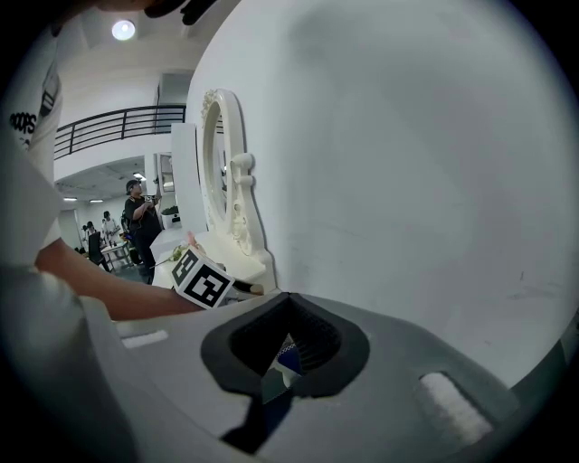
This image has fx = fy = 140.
In camera coordinates, the surface at (x=337, y=200) has a depth of 0.202 m.
As the crow flies, the surface at (x=337, y=200) to the surface at (x=303, y=311) is 0.170 m.
Looking at the surface at (x=303, y=311) and the surface at (x=187, y=140), what sits nearer the lens is the surface at (x=303, y=311).
Looking through the camera, the surface at (x=201, y=174) is about 1.026 m away.
